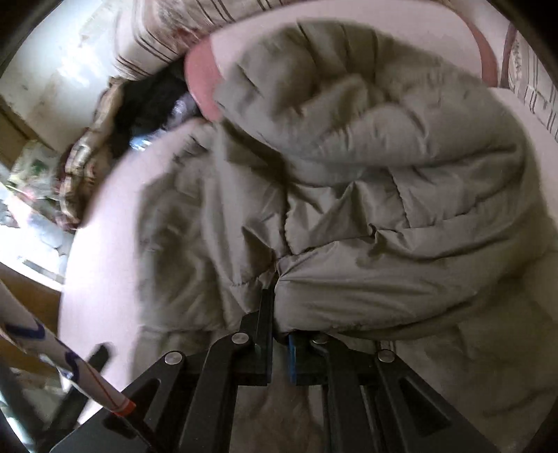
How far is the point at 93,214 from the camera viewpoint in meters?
0.44

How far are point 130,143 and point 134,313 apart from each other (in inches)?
20.65

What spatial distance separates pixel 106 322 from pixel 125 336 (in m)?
0.07

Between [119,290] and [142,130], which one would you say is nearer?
[119,290]

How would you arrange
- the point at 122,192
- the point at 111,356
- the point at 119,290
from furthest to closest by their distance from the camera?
the point at 122,192, the point at 119,290, the point at 111,356

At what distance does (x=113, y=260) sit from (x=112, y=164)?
41.3 cm

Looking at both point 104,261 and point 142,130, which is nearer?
point 104,261

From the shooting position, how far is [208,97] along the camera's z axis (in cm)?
38.7

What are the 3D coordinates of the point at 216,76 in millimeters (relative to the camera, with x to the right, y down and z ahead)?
(-125, -344, 340)

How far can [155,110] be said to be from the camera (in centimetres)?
42.6

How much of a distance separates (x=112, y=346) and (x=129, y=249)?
0.530 ft

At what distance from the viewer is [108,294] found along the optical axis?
27.0cm

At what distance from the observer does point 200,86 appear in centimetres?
37.3

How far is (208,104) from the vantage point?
16.01 inches

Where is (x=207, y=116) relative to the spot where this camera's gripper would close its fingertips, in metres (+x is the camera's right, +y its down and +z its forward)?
(-0.167, -0.335, 0.309)

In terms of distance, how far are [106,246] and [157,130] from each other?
0.32m

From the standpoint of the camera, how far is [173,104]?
1.400 feet

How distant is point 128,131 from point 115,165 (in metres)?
0.12

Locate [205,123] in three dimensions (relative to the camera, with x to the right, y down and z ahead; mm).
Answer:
(-163, -269, 422)

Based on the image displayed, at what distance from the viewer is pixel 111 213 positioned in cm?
38.4

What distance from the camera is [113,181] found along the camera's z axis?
0.45m

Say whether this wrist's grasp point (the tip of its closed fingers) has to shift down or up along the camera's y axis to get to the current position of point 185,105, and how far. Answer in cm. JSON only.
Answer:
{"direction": "up", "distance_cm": 37.5}

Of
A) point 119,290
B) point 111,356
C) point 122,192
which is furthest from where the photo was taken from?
point 122,192

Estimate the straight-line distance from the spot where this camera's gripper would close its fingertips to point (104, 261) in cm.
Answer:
38.0

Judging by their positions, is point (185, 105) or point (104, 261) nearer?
point (104, 261)

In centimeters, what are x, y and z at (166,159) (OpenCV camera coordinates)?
(-22.8, -16.9, 38.1)
